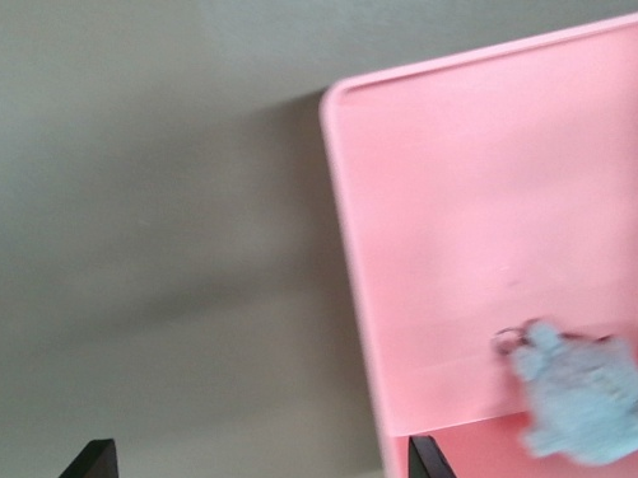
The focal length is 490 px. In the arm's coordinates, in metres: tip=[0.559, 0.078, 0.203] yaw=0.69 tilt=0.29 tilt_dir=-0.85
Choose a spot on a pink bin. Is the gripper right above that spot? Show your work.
Pink bin: at (517, 178)
Going straight down, the gripper lands at: (274, 236)
Offset right in the picture ~ 0.172 m
Offset up in the picture ~ 0.040 m
Picture right, in the arm's axes = (cos(yaw), sin(yaw)) = (cos(0.69), sin(0.69)) = (0.771, 0.637)
Picture up, in the arm's axes = (-sin(yaw), cos(yaw)) = (-0.637, 0.771)
Move = offset right * picture right + offset up * picture up = 0.172 * (0.771, 0.637) + 0.040 * (-0.637, 0.771) = (0.107, 0.140) m
Goal = tip + move = (0.559, 0.078) + (0.107, 0.140) = (0.666, 0.218) m
Distance to move = sqrt(0.107**2 + 0.140**2) = 0.176 m
Lined up (within 0.02 m)? 0.176 >= 0.02, so no
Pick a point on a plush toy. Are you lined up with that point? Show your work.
Plush toy: at (588, 390)
Going straight down, the gripper lands at: (274, 236)
Offset right in the picture ~ 0.221 m
Offset up in the picture ~ -0.100 m
Picture right, in the arm's axes = (cos(yaw), sin(yaw)) = (cos(0.69), sin(0.69)) = (0.771, 0.637)
Picture up, in the arm's axes = (-sin(yaw), cos(yaw)) = (-0.637, 0.771)
Move = offset right * picture right + offset up * picture up = 0.221 * (0.771, 0.637) + (-0.100) * (-0.637, 0.771) = (0.234, 0.064) m
Goal = tip + move = (0.559, 0.078) + (0.234, 0.064) = (0.793, 0.142) m
Distance to move = sqrt(0.234**2 + 0.064**2) = 0.243 m
Lined up (within 0.02 m)? 0.243 >= 0.02, so no
